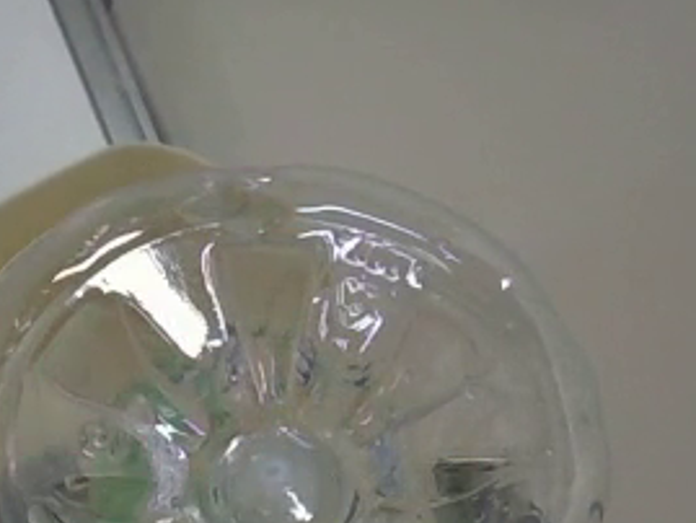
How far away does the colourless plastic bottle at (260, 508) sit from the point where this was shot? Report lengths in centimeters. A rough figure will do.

approx. 10 cm

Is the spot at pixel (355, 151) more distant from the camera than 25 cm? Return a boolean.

true

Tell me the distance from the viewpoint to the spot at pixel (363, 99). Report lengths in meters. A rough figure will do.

approx. 0.61 m

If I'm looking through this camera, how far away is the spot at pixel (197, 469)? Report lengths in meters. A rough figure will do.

approx. 0.10 m

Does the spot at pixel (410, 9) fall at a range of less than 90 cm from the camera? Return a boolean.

true

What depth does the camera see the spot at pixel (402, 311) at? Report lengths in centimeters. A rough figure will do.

approx. 12 cm

